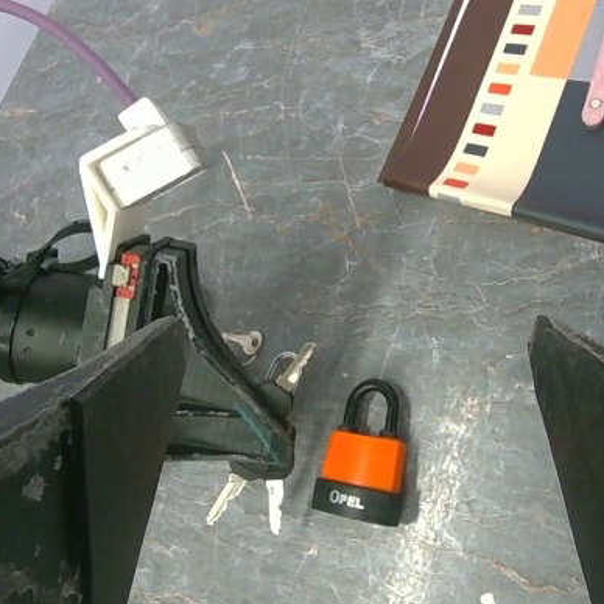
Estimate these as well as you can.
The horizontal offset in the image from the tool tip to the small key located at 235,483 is 72 millimetres to the left.
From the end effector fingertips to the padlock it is 186 millimetres.
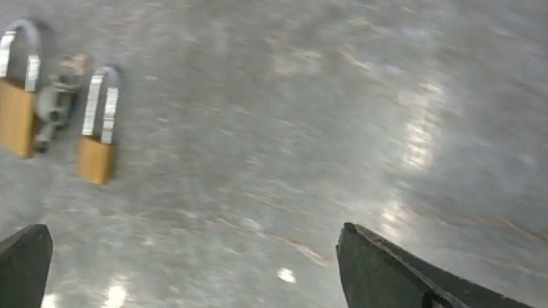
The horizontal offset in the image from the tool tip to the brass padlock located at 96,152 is 63 millimetres to the left.
